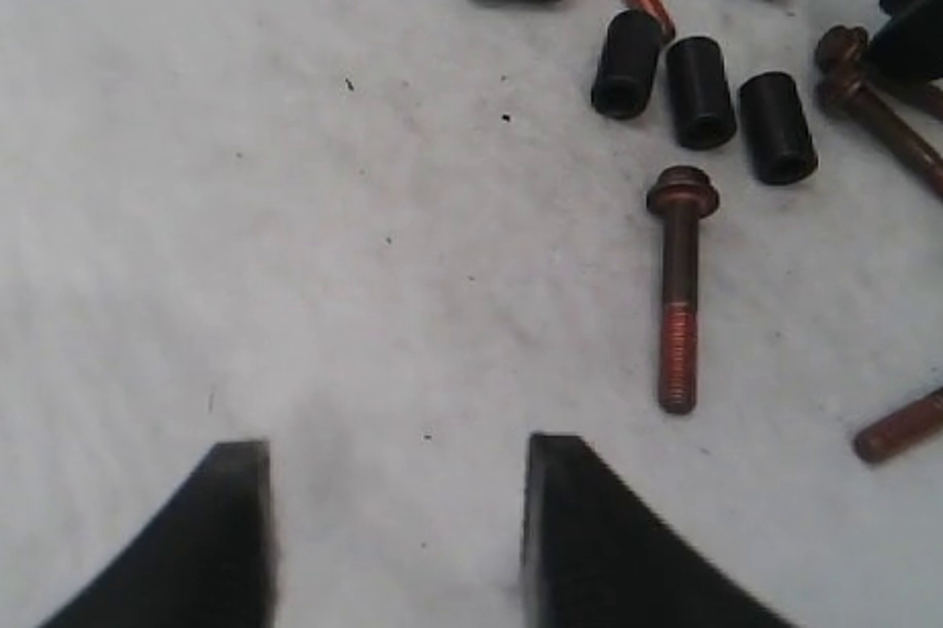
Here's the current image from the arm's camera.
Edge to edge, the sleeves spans 18 mm.
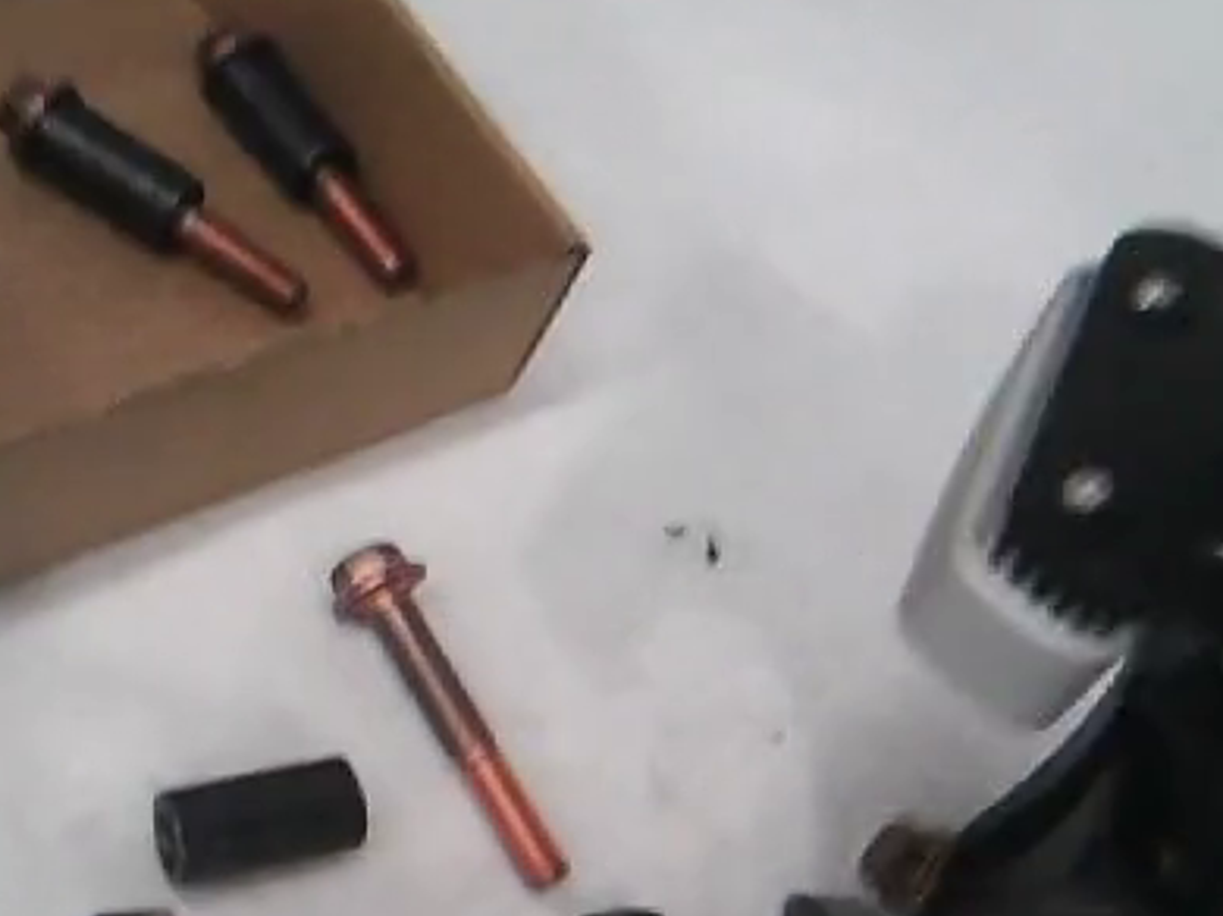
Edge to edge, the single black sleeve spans 17 mm.
